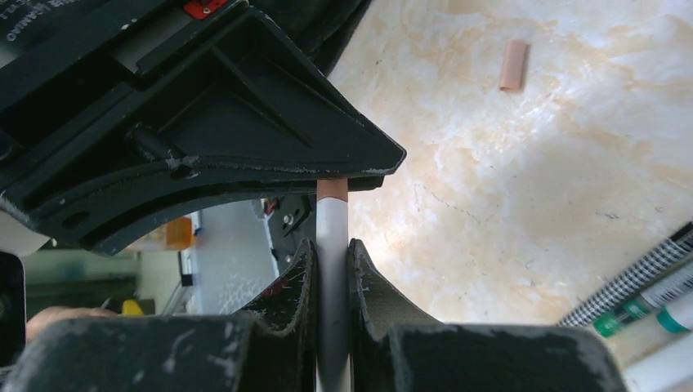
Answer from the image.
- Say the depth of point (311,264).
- 0.117 m.
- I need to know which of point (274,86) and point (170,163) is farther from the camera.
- Point (274,86).
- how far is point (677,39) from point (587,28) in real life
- 0.042 m.
